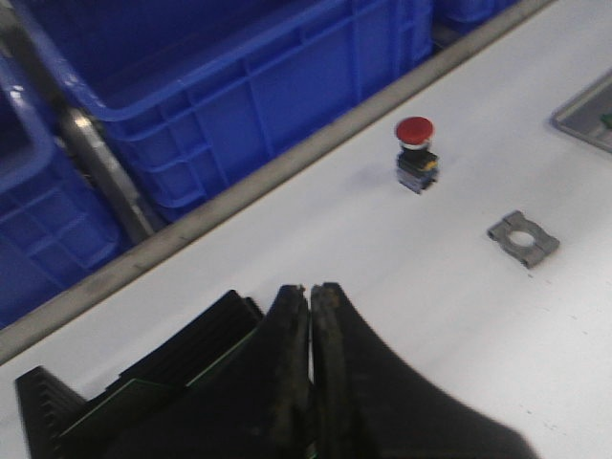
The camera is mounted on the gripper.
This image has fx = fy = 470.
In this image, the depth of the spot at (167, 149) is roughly 0.462 metres.
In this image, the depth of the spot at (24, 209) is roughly 0.402 metres.
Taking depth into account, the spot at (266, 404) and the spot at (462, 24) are 0.687 metres apart.
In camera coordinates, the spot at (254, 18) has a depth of 0.768 metres.
